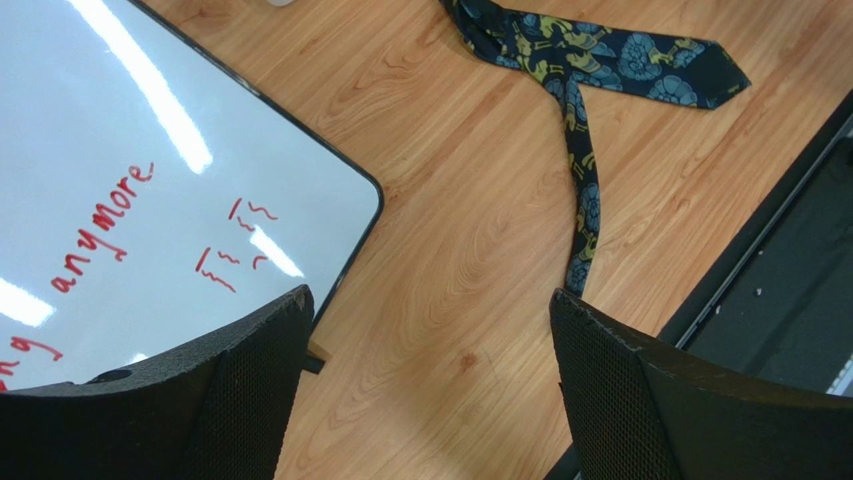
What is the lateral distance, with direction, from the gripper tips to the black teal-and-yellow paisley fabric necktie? 25.2 cm right
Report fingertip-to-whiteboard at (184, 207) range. 24.4 cm
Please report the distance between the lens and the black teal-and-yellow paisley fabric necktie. 44.1 cm
